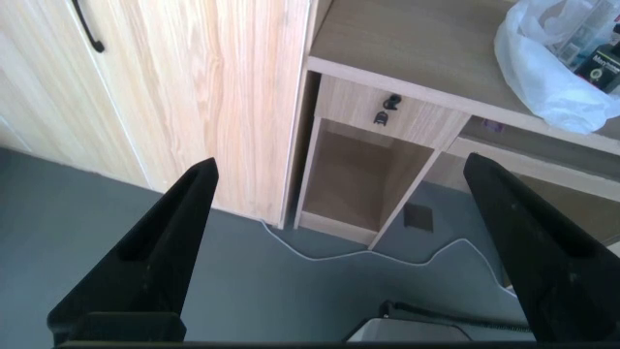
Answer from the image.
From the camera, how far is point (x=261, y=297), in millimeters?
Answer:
984
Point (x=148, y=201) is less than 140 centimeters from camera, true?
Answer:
yes
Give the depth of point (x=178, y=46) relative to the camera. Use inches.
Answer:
24.0
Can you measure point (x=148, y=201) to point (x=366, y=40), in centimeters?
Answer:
89.9
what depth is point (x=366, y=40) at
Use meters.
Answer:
0.620
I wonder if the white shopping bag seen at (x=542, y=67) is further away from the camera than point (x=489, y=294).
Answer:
no
